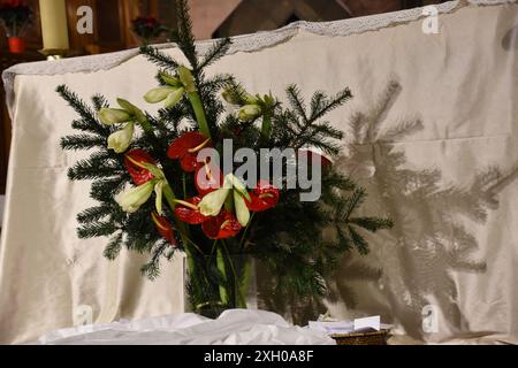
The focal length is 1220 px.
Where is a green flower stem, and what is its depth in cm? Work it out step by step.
Pixel: (181, 227)
Edges: (166, 184), (193, 269)
Apparent span = √((193 - 166)² + (269 - 184)²) = 89 px
Real span ≈ 22.3 cm
Depth = focal length × real span / apparent span = 1220 × 22.3 / 89 = 305.7 cm
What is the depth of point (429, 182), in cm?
324.9
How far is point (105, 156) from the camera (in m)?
3.151
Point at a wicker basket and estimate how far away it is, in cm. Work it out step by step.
Pixel: (363, 338)
Edges: (333, 338), (389, 337)
Apparent span = √((389 - 333)² + (338 - 337)²) = 56 px
Real span ≈ 13.9 cm
Depth = focal length × real span / apparent span = 1220 × 13.9 / 56 = 302.8 cm
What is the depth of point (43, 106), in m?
3.768
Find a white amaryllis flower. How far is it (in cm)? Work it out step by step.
Pixel: (222, 197)
Edges: (198, 205), (249, 197)
Apparent span = √((249 - 198)² + (205 - 197)²) = 52 px
Real span ≈ 12.1 cm
Depth = focal length × real span / apparent span = 1220 × 12.1 / 52 = 283.9 cm
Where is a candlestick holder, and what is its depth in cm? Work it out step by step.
Pixel: (55, 53)
Edges: (38, 51), (69, 53)
Apparent span = √((69 - 38)² + (53 - 51)²) = 31 px
Real span ≈ 10.0 cm
Depth = focal length × real span / apparent span = 1220 × 10.0 / 31 = 393.5 cm
